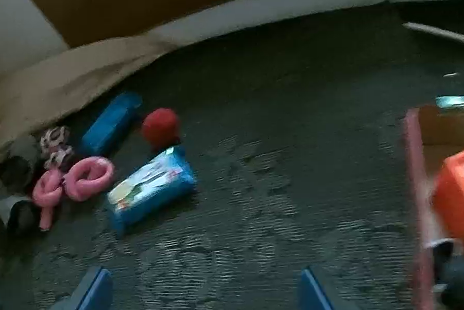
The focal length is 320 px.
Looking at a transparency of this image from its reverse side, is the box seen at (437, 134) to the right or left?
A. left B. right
A.
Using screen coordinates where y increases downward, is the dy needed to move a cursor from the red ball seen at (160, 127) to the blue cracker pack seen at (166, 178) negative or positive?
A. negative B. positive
B.
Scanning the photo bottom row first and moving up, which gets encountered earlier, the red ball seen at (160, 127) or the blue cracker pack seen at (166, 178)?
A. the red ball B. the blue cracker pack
B.
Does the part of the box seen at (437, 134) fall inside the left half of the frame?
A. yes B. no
B.
